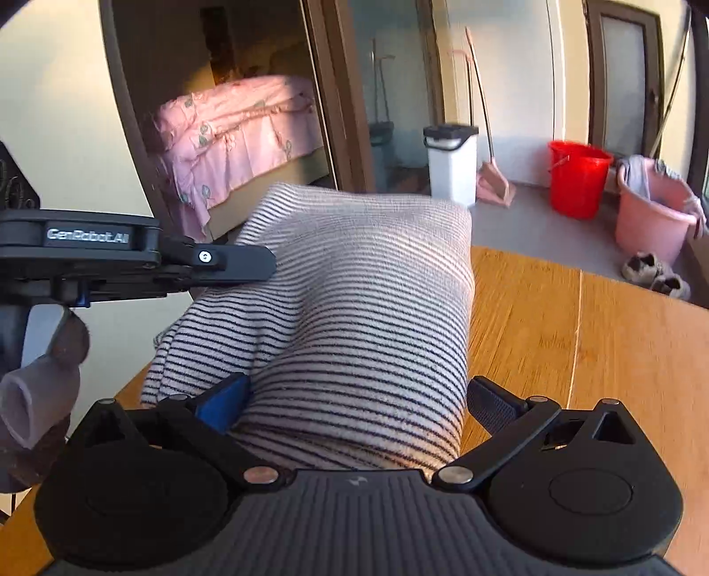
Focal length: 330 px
A string stretched from the point at [445, 128] to the point at [559, 115] would measure 0.7 metres.
The camera is separated from the point at [553, 200] by 1.4 metres.
Along the camera's viewing axis, the point at [577, 304] is 0.2 metres out.
As the crow flies, the point at [540, 258] to the point at [241, 125] is 1.3 metres.
The image puts the point at [599, 151] at a depth of 1.2 metres.
The point at [559, 115] has a depth from the camera of 1.3 metres.
A string stretched from the point at [577, 304] to the point at [553, 200] would measure 1.5 metres.
The depth of the point at [445, 128] is 1.3 metres.
